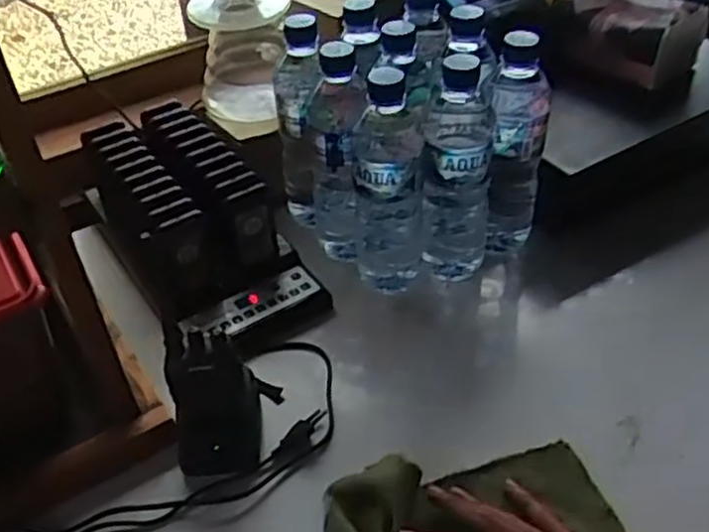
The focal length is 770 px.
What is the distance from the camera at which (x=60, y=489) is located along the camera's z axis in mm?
597

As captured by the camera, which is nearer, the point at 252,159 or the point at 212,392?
the point at 212,392

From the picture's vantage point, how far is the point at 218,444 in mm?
609

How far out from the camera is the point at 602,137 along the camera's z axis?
33.29 inches

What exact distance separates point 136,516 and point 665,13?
75.4 cm

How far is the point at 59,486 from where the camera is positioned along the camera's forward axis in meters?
0.597

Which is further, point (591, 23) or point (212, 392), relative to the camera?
point (591, 23)

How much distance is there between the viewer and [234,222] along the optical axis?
2.359 ft

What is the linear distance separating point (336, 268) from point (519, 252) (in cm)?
19.3

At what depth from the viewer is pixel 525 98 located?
0.764m

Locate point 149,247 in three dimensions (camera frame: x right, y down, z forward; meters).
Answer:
(-0.189, -0.017, 0.701)

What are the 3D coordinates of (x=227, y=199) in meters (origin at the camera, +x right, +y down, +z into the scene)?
(-0.118, -0.061, 0.712)

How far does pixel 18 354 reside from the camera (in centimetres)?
56.6

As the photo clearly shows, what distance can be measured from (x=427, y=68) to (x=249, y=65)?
220 mm

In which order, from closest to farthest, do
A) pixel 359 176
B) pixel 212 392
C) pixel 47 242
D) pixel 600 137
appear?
pixel 47 242, pixel 212 392, pixel 359 176, pixel 600 137

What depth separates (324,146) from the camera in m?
0.708

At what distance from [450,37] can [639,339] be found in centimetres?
34.3

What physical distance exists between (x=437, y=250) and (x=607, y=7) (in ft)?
1.187

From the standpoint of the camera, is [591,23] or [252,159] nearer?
[252,159]

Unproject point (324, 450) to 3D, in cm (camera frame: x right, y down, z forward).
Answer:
(-2.5, 15.2, 63.3)

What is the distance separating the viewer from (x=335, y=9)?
81.0cm

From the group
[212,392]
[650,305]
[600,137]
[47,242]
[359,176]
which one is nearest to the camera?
[47,242]

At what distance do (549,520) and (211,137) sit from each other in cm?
48.4
